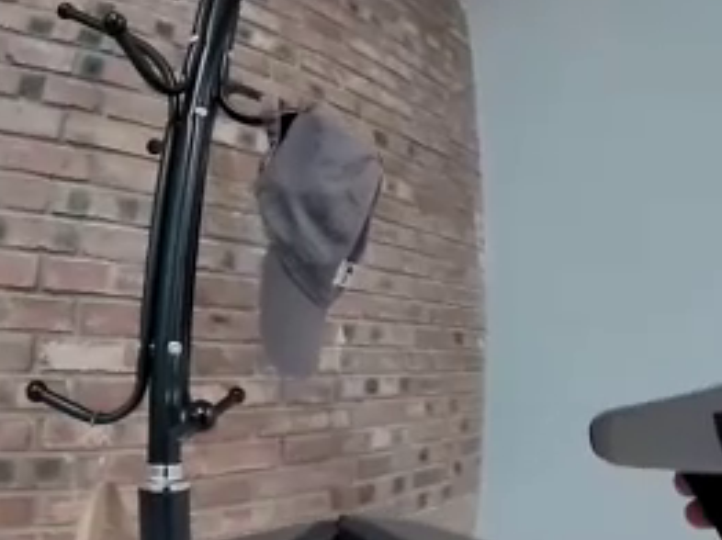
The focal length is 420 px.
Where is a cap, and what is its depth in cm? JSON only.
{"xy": [318, 188], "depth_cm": 37.0}
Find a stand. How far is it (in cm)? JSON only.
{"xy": [202, 92], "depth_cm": 41.8}
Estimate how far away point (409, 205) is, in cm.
105.3
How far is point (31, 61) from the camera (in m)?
0.54
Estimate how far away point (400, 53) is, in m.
1.08
